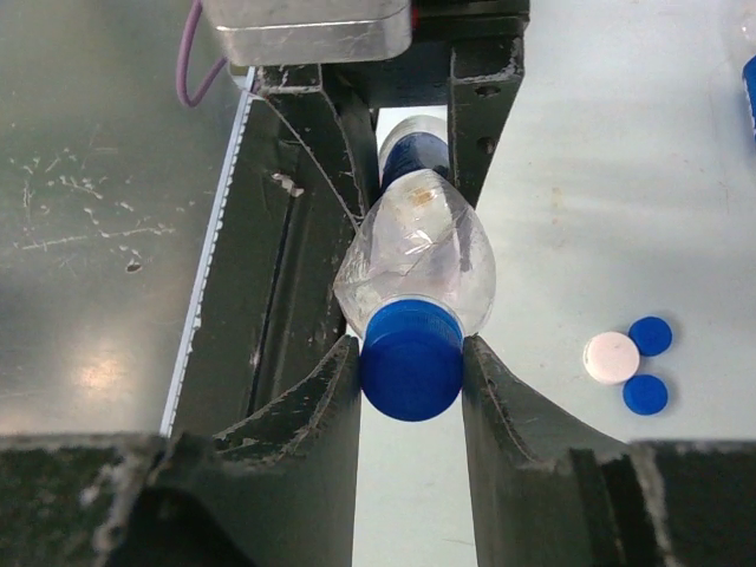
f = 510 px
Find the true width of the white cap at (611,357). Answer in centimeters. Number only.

4.1

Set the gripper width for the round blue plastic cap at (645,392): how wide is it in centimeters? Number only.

3.2

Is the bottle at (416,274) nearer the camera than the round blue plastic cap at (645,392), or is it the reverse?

bottle

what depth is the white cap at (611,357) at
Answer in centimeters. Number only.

38.7

